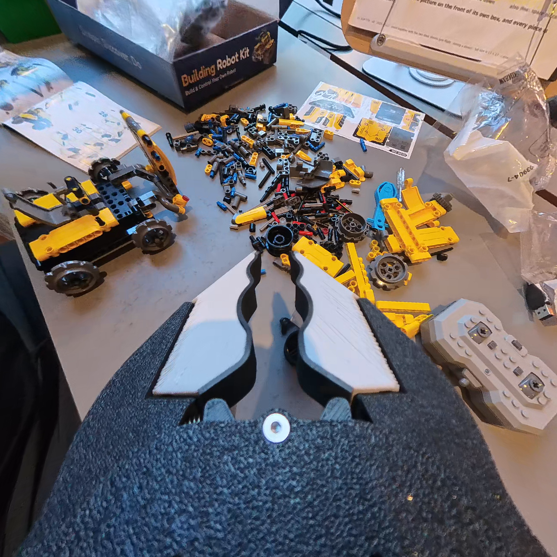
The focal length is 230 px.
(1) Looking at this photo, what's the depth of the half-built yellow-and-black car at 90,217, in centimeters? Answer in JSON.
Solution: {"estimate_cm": 23.1}
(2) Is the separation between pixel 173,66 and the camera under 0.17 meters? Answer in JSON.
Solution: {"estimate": false}
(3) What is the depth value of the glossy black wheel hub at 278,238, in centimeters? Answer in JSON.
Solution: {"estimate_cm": 26.3}
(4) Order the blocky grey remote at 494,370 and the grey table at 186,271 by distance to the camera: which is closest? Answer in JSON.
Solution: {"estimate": "blocky grey remote"}
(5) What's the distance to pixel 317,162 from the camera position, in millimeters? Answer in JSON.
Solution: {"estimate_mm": 306}
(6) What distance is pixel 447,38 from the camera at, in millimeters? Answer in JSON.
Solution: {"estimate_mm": 323}
